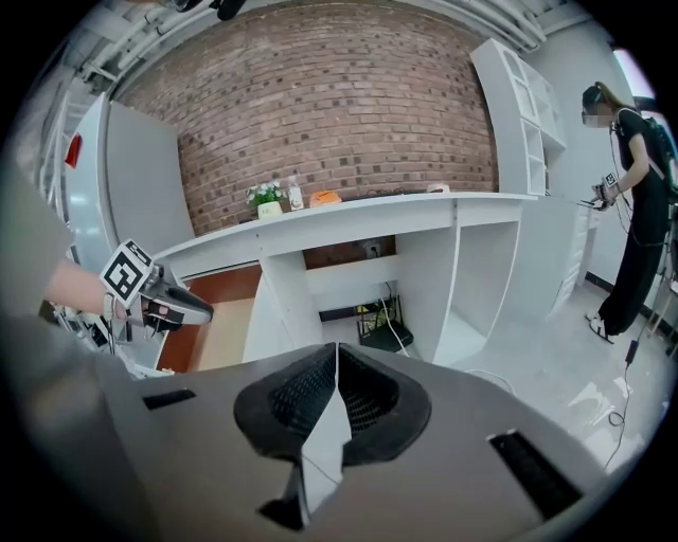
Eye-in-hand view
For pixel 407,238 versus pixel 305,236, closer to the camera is pixel 305,236.
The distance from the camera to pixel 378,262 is 83.8cm.
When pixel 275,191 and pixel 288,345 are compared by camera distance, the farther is pixel 275,191.
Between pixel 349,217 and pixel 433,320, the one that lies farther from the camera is pixel 433,320.
